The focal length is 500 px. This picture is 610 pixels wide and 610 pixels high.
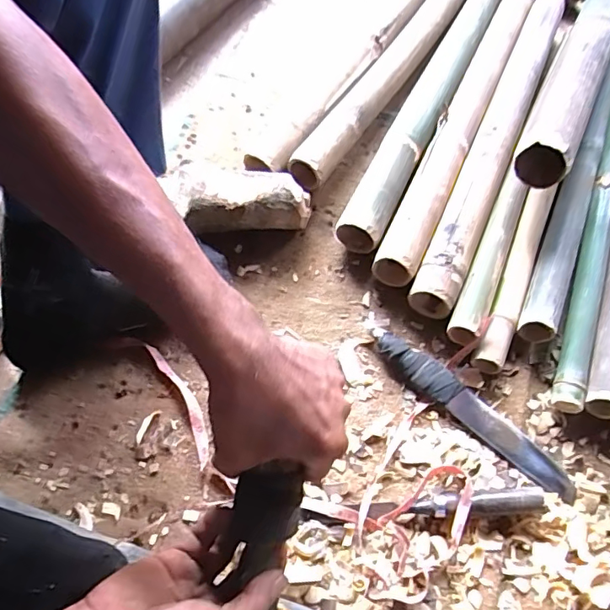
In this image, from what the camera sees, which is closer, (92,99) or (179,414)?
(92,99)

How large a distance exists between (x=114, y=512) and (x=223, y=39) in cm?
72.7

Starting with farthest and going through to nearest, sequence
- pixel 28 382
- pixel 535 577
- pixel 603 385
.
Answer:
pixel 28 382
pixel 603 385
pixel 535 577

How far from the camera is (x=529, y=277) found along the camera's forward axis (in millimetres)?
583

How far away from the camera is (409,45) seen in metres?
0.80

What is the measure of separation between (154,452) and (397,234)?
0.36m

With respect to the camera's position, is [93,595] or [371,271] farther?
[371,271]

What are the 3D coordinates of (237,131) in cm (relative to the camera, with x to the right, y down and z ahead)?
(-9.6, -24.9, 75.8)

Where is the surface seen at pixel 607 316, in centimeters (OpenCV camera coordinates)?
(34.3, 1.3, 54.7)

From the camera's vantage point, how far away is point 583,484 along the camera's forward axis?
49.4 centimetres

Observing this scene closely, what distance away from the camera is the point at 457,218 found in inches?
23.76

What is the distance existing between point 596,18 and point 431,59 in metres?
0.23

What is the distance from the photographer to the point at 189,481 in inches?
20.04

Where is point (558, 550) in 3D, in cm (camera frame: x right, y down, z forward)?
(24.7, 24.0, 45.9)

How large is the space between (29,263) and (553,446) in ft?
1.82

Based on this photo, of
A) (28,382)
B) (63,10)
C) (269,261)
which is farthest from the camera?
(269,261)

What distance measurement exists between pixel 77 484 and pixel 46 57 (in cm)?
39.6

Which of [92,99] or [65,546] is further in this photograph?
[65,546]

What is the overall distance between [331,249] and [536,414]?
0.32 m

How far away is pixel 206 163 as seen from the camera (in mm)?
732

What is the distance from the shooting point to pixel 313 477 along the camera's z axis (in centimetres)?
36.0

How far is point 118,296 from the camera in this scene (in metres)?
0.54

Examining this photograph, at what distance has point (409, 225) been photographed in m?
0.60
